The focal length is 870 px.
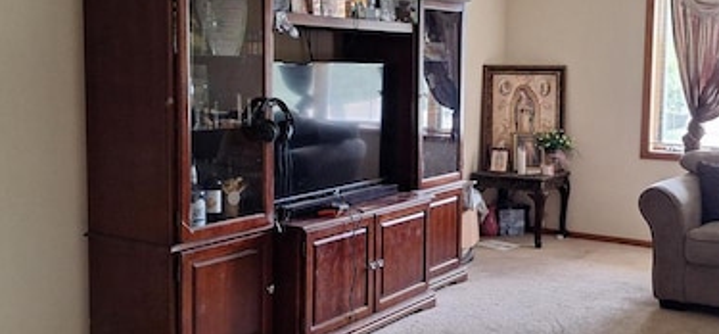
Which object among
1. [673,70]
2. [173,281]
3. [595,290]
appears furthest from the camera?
[673,70]

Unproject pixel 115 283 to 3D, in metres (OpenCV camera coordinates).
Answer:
(-0.98, 0.47, 3.63)

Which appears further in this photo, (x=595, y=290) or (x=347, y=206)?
(x=595, y=290)

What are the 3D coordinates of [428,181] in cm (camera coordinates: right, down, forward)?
(39, 8, 487)

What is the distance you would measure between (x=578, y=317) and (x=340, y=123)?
1.60 m

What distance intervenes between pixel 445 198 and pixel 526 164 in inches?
60.7

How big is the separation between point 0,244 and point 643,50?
4.43m

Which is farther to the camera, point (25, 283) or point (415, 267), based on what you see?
point (415, 267)

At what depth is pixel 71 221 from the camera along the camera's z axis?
3685 mm

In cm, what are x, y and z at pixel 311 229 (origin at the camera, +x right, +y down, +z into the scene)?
(-21, 27, 387)

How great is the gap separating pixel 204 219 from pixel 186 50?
68cm

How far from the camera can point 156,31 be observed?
11.0 ft

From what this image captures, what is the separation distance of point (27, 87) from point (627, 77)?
4.22 m

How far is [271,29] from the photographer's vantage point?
3.75m

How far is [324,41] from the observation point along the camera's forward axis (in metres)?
4.79

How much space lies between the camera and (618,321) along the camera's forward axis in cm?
443

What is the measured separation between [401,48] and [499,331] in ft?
5.28

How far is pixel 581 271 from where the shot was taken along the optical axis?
5.46 meters

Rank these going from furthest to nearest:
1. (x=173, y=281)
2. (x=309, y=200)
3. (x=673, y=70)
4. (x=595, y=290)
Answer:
(x=673, y=70) → (x=595, y=290) → (x=309, y=200) → (x=173, y=281)

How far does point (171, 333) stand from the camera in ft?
11.4

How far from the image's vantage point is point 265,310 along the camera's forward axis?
3882 millimetres

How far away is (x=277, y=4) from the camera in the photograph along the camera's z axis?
3.91 metres

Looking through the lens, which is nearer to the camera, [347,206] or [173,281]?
[173,281]
